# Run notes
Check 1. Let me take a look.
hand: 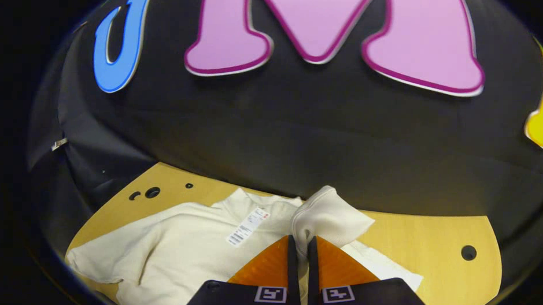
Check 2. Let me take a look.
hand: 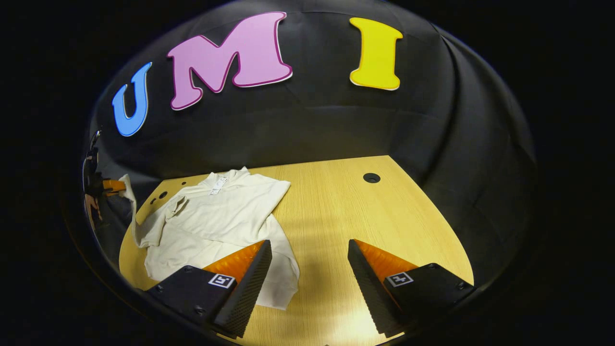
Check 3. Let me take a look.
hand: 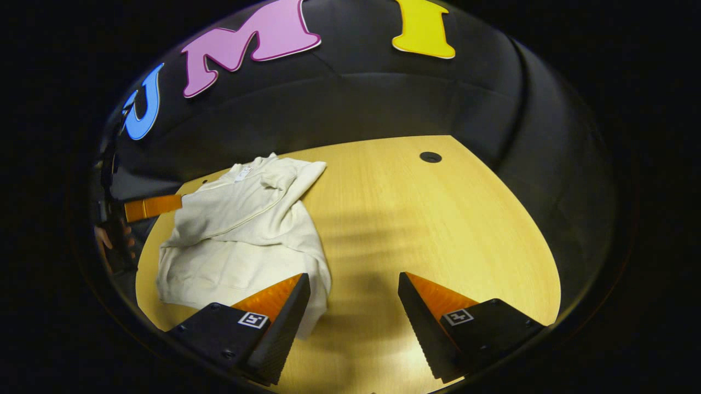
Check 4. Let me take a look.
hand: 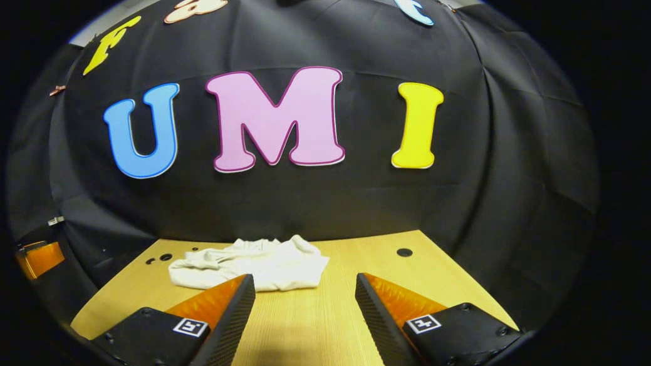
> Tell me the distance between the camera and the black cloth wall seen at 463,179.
approx. 0.692 m
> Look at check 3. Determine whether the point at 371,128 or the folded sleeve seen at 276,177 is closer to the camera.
the folded sleeve seen at 276,177
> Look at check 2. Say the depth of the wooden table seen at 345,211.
approx. 0.358 m
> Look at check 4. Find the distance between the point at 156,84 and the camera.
approx. 0.366 m
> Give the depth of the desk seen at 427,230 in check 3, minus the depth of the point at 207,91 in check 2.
-0.046 m
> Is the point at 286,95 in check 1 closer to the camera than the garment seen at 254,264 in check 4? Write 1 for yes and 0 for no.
1
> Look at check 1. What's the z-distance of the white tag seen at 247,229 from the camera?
approx. 0.328 m
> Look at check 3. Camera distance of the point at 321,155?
approx. 0.470 m
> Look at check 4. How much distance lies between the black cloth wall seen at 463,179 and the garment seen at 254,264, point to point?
approx. 0.861 m
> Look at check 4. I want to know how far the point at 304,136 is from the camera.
approx. 0.535 m
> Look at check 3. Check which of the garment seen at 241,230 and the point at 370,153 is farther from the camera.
the point at 370,153
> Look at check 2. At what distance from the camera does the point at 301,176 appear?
approx. 0.504 m
